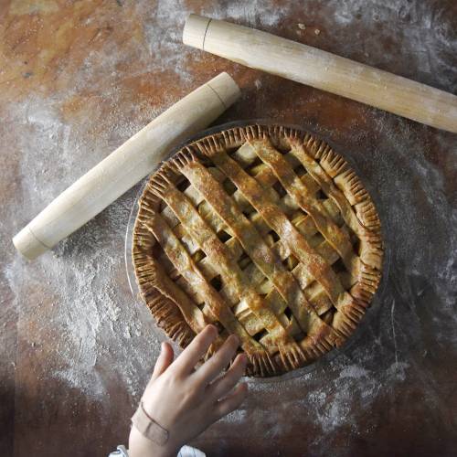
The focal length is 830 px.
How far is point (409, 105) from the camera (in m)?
0.859
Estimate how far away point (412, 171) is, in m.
0.900
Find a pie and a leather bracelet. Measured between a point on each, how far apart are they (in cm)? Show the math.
Pie: at (259, 246), depth ≈ 82.0 cm
Leather bracelet: at (149, 427), depth ≈ 76.0 cm
Difference in the image plane ≈ 19.4 cm
Depth difference = 82.0 - 76.0 = 6.0 cm
Distance = sqrt(difference in the image plane^2 + depth difference^2) = sqrt(19.4^2 + 6.0^2) = 20.3 cm
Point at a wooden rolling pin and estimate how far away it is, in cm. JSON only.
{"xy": [126, 166], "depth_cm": 86.0}
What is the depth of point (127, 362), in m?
0.904
